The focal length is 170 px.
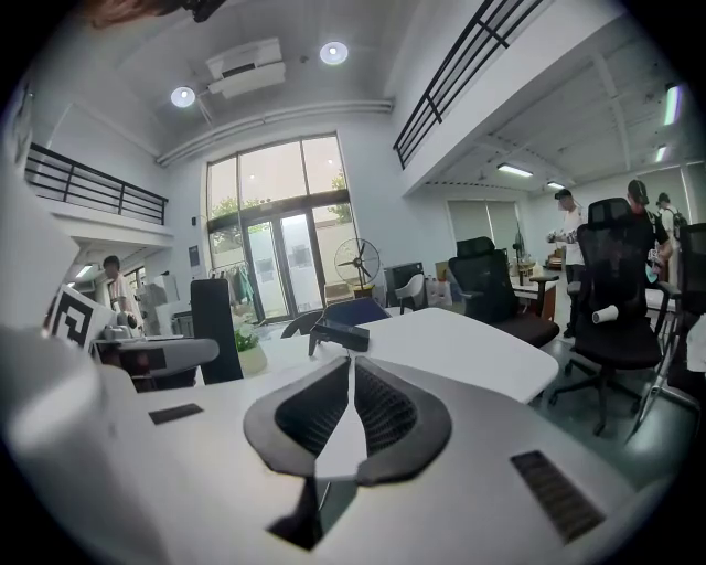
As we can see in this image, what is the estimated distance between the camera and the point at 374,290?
3308 mm

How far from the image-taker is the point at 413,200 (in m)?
3.391

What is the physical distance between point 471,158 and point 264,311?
5.189 metres

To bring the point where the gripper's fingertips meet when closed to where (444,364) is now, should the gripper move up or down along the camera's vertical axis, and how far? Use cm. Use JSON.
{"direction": "down", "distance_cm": 15.6}

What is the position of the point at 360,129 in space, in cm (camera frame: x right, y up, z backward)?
(15.5, 353.2, -322.8)

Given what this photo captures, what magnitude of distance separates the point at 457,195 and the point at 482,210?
0.898 meters

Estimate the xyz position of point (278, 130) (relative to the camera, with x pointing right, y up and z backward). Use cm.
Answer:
(-172.8, 337.6, -291.6)

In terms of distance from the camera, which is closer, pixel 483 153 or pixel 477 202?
pixel 483 153

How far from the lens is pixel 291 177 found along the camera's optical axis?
335.2 cm

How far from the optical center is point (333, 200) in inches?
135.93

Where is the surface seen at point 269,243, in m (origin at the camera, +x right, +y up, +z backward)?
(-1.842, 0.747, -3.408)

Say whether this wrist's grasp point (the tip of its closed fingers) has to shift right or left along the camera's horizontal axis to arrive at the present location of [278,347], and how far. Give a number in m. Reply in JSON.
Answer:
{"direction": "left", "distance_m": 0.304}

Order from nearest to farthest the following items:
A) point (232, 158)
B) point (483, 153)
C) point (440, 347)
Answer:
point (440, 347) → point (483, 153) → point (232, 158)

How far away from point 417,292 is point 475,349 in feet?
3.984

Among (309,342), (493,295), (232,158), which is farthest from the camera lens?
(232,158)

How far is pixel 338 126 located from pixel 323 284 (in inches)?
149.33

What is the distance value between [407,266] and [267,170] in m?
3.785

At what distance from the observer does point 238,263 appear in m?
3.323

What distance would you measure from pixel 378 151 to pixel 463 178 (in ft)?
6.705

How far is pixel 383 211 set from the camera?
3.367m

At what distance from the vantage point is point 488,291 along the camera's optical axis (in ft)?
3.595

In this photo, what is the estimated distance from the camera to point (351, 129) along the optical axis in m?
3.225

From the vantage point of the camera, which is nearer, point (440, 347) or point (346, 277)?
point (440, 347)

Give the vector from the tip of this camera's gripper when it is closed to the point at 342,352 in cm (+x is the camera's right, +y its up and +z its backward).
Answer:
(-2.9, -18.8, -40.2)

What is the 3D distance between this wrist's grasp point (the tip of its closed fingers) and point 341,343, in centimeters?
42.3

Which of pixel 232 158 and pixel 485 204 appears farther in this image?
pixel 485 204

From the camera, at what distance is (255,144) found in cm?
307.1
